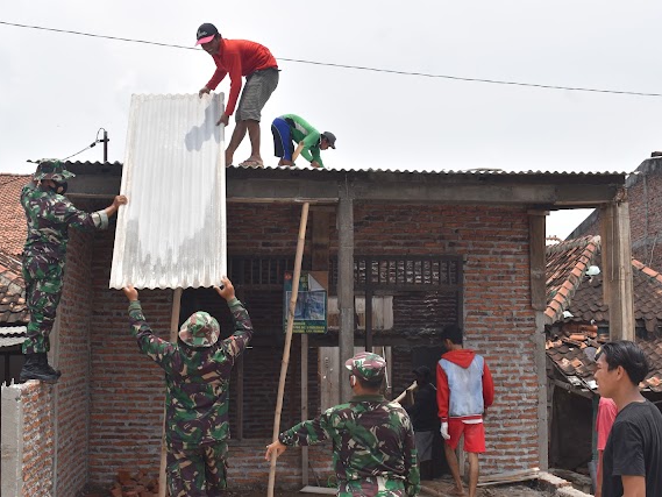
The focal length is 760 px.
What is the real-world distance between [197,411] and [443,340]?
3082mm

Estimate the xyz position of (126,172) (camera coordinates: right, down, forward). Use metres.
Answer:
(-1.75, -0.65, 6.57)

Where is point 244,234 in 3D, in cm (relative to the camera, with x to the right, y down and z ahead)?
(-94, -15, 837)

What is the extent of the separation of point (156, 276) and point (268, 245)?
261cm

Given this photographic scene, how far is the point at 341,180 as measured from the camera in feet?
22.8

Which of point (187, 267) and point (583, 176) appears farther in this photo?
point (583, 176)

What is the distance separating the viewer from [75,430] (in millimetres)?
7534

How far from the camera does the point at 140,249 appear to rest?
607 cm

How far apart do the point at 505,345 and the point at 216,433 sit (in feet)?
14.3

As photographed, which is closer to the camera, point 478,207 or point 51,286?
point 51,286

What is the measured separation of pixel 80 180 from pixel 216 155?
120 cm

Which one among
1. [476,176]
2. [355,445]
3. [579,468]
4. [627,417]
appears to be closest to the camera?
[627,417]

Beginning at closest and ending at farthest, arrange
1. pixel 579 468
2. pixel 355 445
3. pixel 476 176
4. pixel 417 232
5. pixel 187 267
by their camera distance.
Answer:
pixel 355 445 < pixel 187 267 < pixel 476 176 < pixel 417 232 < pixel 579 468

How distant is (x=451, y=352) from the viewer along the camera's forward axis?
7.36 metres

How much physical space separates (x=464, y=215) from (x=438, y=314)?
1810 mm

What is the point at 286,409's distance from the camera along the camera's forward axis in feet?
29.6

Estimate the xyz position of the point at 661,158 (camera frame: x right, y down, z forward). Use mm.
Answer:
(9442, -2560, 21636)

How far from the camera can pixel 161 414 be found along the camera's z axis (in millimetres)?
8145

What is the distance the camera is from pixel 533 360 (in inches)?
341

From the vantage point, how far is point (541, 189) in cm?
725

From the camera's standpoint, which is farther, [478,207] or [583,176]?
[478,207]

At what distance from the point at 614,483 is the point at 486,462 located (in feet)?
17.6

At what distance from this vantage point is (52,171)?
6283 millimetres
